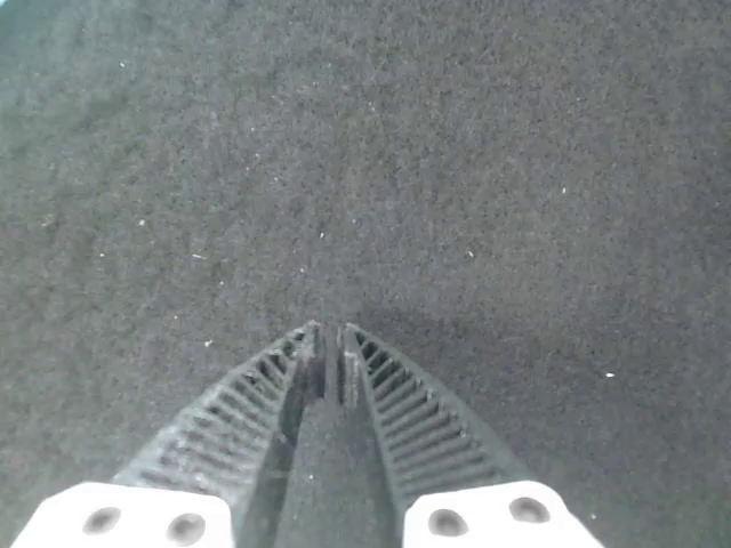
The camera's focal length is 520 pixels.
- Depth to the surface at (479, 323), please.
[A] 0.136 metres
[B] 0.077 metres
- [A] 0.136 metres
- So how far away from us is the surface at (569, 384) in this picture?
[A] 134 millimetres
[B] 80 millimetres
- [A] 134 millimetres
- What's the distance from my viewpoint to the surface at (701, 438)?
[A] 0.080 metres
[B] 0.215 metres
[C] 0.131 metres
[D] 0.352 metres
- [C] 0.131 metres
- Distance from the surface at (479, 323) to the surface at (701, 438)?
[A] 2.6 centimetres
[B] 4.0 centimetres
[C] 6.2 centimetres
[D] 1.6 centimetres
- [C] 6.2 centimetres
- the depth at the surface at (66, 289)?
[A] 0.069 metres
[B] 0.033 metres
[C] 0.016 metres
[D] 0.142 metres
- [D] 0.142 metres
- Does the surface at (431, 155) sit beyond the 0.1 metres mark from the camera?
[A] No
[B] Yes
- [B] Yes
